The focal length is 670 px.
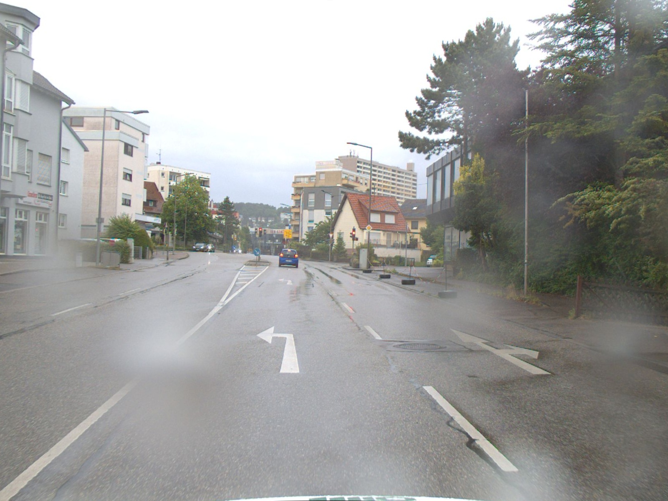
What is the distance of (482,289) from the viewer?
1010 inches

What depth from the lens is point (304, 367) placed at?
874cm

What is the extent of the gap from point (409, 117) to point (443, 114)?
7.22ft

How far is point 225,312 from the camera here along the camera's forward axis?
1523 centimetres

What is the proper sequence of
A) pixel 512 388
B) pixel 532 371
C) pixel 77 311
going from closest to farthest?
pixel 512 388 < pixel 532 371 < pixel 77 311

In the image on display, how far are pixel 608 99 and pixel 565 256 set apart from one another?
16.0 ft

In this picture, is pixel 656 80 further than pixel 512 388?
Yes

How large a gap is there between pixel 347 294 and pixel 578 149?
842cm

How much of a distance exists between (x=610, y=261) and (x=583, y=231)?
139cm

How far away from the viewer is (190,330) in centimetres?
1212

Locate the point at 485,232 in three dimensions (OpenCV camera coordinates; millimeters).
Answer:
(7434, -826, 33079)

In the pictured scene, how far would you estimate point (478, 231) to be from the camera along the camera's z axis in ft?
114

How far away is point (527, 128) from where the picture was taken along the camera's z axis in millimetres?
19894

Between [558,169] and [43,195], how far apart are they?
29864 millimetres

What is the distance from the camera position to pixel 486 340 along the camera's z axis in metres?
11.3

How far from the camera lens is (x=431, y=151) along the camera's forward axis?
121ft

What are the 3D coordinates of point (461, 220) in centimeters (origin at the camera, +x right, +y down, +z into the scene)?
(582, -130, 3092)

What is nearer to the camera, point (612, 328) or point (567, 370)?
point (567, 370)

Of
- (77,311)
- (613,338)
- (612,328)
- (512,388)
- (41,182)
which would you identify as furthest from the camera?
(41,182)

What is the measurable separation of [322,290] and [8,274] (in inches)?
462

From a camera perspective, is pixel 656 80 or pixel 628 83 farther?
pixel 628 83

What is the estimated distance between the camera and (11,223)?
36159 millimetres

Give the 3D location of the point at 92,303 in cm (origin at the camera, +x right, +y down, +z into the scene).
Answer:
(-603, 127, 1677)
